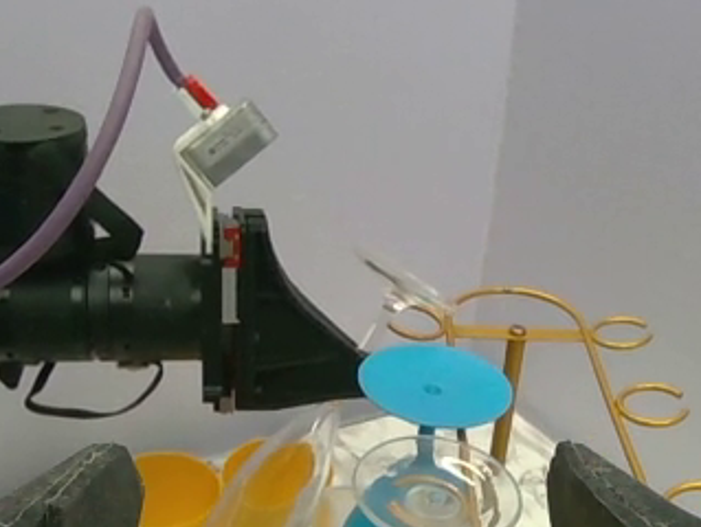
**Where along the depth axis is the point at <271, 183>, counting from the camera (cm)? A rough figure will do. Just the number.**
85

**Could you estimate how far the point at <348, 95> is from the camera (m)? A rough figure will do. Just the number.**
0.85

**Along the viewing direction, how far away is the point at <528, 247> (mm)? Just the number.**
949

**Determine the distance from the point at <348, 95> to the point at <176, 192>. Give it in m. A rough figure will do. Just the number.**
0.19

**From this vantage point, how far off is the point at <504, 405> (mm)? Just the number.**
394

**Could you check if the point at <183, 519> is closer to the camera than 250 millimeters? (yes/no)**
No.

